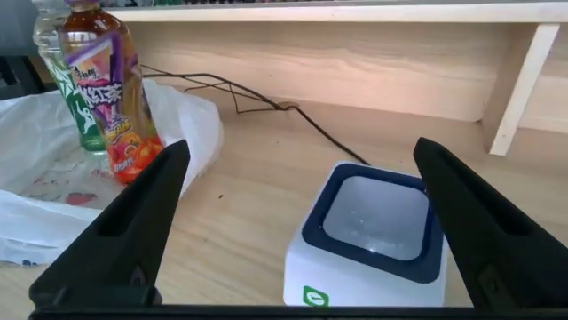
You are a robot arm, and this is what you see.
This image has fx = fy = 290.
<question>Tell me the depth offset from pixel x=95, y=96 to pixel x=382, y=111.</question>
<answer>The distance from the camera to pixel x=382, y=111 minus the distance to pixel x=95, y=96 comes out to 8.7 inches.</answer>
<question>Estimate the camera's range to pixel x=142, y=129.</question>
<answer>Along the camera's viewing axis, pixel x=142, y=129 is 13.7 inches out.</answer>
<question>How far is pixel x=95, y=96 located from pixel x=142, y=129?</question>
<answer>Pixel x=95, y=96 and pixel x=142, y=129 sit about 2.4 inches from each other.</answer>
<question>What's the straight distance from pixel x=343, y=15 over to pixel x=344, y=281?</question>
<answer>Between pixel x=343, y=15 and pixel x=344, y=281, the distance is 13.6 inches.</answer>
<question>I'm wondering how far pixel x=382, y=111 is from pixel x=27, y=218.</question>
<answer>A straight line from pixel x=27, y=218 to pixel x=382, y=111 would be 20.3 inches long.</answer>
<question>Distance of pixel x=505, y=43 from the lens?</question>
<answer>From the lens, pixel x=505, y=43 is about 15.9 inches away.</answer>
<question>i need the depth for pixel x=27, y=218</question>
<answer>The depth at pixel x=27, y=218 is 11.0 inches.</answer>
